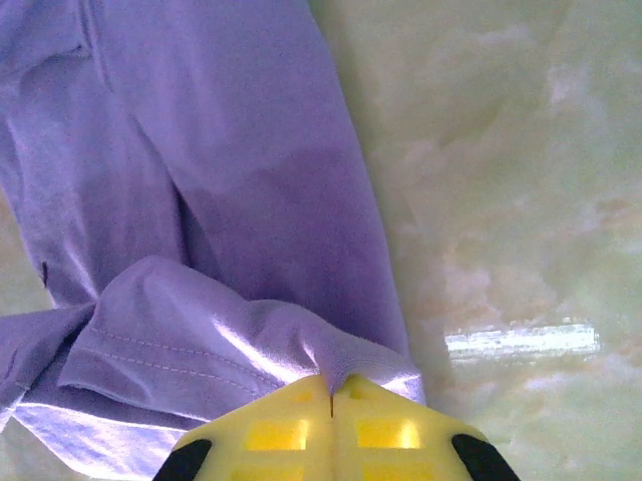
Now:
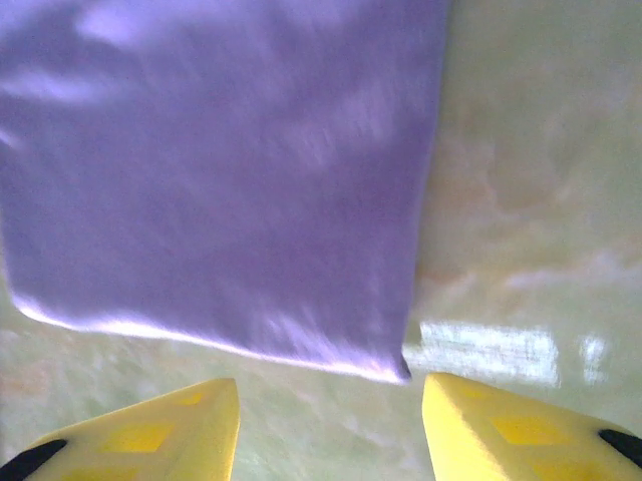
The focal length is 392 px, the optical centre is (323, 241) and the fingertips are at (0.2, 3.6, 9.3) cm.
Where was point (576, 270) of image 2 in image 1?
[589, 370]
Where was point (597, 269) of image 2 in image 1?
[609, 367]
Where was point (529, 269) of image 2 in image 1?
[544, 373]
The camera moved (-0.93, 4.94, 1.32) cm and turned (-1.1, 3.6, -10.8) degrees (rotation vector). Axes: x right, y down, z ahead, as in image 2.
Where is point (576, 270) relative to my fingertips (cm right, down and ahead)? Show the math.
In image 1: (589, 370)
Lens distortion: small
Corrected for the turn = (589, 370) rotated by (1.1, -3.6, 10.8) degrees = (526, 400)
Parallax in y = 400 - 270 = 130 px
Pixels from centre = 400 - 241 = 159 px
Depth = (focal length × move down - pixels from centre × move ahead) / parallax = (392 × 4.94 - 159 × 1.32) / 130 = (1936.48 - 209.88) / 130 = 1726.6 / 130 = 13.3 cm
Right of the camera = (x - centre x) × depth / focal length = (576 - 323) × 13.3 / 392 = 8.6 cm
Down from the camera = (y - centre y) × depth / focal length = (270 - 241) × 13.3 / 392 = 1.0 cm
Offset = (right, down, depth) - fingertips = (8.6, 1.0, 13.3) - (0.2, 3.6, 9.3) = (8.4, -2.6, 4.0) cm
If I closed now, would that point be between the fingertips? no
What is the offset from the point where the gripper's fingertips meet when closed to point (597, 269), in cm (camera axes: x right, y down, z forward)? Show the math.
In image 1: (609, 367)
Lens distortion: small
Corrected for the turn = (609, 367) rotated by (1.1, -3.6, 10.8) degrees = (545, 401)
Parallax in y = 401 - 269 = 132 px
Pixels from centre = 401 - 241 = 160 px
Depth = (focal length × move down - pixels from centre × move ahead) / parallax = (392 × 4.94 - 160 × 1.32) / 132 = (1936.48 - 211.2) / 132 = 1725.28 / 132 = 13.1 cm
Right of the camera = (x - centre x) × depth / focal length = (597 - 323) × 13.1 / 392 = 9.2 cm
Down from the camera = (y - centre y) × depth / focal length = (269 - 241) × 13.1 / 392 = 0.9 cm
Offset = (right, down, depth) - fingertips = (9.2, 0.9, 13.1) - (0.2, 3.6, 9.3) = (9.0, -2.7, 3.8) cm
If I closed now, would that point be between the fingertips? no
